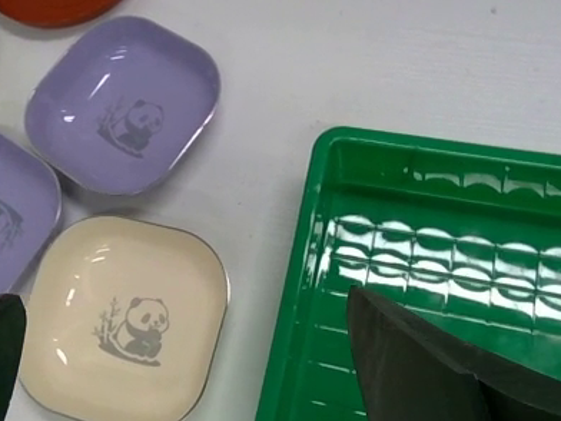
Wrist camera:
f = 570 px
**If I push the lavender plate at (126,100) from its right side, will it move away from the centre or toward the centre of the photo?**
Away from the centre.

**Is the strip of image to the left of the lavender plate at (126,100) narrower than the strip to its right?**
Yes.

